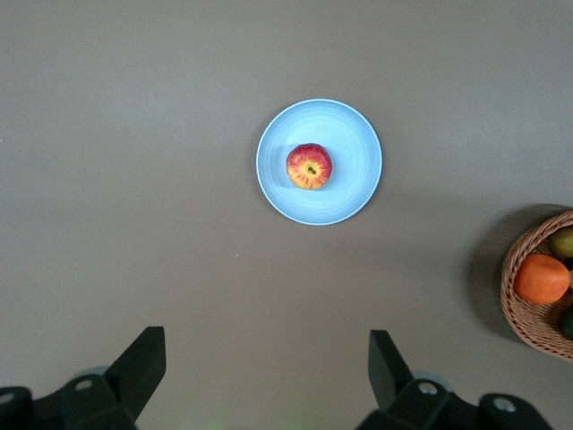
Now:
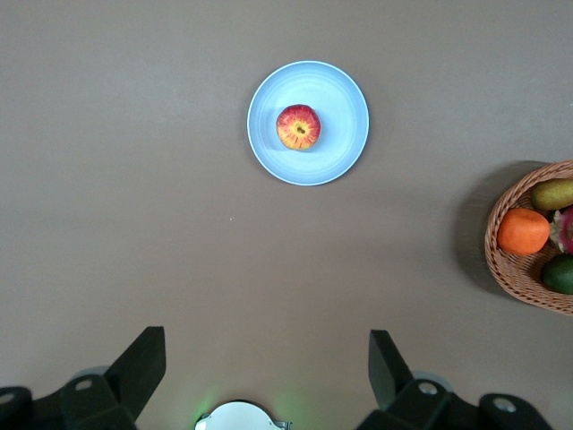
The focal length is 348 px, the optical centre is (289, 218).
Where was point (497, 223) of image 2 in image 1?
[514, 270]
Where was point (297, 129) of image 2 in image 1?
[308, 169]
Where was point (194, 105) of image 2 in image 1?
[202, 139]
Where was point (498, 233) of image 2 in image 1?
[515, 280]
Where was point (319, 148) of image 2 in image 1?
[329, 187]
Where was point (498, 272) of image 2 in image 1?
[514, 321]
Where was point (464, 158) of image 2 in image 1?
[479, 199]
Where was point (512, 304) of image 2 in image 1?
[528, 352]
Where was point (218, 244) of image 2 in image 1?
[222, 280]
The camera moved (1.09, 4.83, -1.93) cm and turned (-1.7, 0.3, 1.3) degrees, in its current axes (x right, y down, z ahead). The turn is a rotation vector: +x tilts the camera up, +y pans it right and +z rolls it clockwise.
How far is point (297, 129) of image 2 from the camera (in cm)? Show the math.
In image 1: (308, 169)
Lens distortion: small
With the camera's turn undone = (308, 169) rotated by (1.7, -0.3, -1.3) degrees = (305, 158)
Disparity in y = 158 − 129 = 29 px
Pixels from centre = 158 − 218 = -60 px
Depth = (focal length × move down − pixels from centre × move ahead) ÷ disparity = (348 × 4.83 − (-60) × (-1.93)) ÷ 29 = (1680.84 − 115.8) ÷ 29 = 1565.04 ÷ 29 = 54.0 cm
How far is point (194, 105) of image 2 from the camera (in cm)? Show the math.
In image 1: (202, 139)
Lens distortion: small
With the camera's turn undone = (202, 139) rotated by (1.7, -0.3, -1.3) degrees = (198, 130)
Disparity in y = 130 − 105 = 25 px
Pixels from centre = 130 − 218 = -88 px
Depth = (focal length × move down − pixels from centre × move ahead) ÷ disparity = (348 × 4.83 − (-88) × (-1.93)) ÷ 25 = (1680.84 − 169.84) ÷ 25 = 1511 ÷ 25 = 60.4 cm
